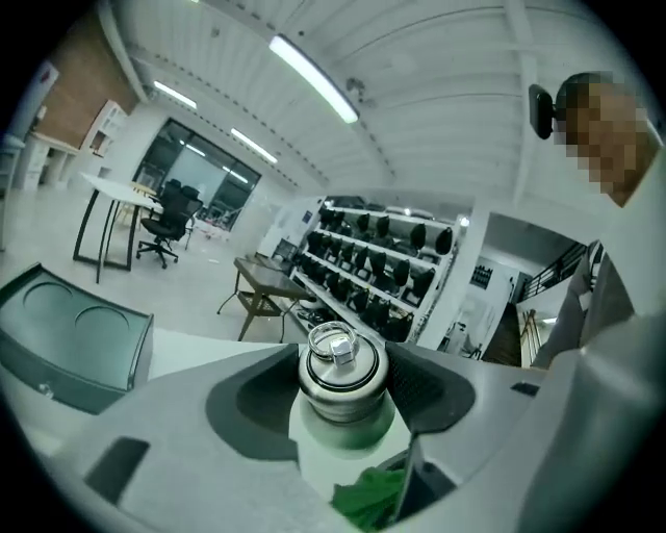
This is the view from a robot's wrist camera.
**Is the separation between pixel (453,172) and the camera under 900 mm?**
no

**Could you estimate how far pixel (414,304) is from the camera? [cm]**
142.2 cm

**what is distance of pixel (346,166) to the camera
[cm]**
287.0 cm

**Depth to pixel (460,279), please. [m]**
1.516 m

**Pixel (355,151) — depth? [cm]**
233.9 cm

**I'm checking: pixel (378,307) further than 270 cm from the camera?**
no

